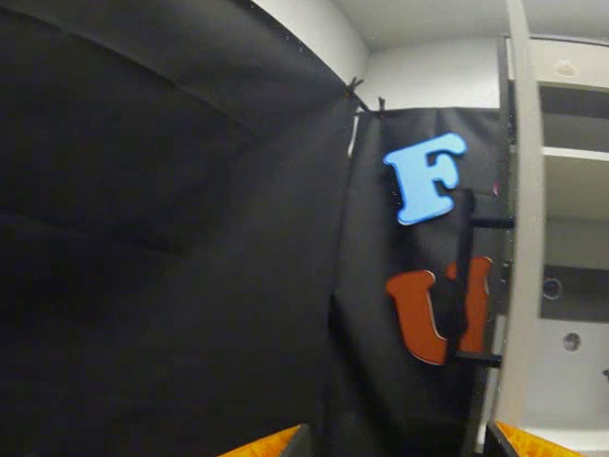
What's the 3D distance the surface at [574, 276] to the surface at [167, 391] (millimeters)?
771 mm
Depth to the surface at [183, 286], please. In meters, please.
0.608 m
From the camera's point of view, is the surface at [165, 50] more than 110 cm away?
no
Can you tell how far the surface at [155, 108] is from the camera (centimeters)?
56.4 cm
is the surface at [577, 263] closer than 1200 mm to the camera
yes
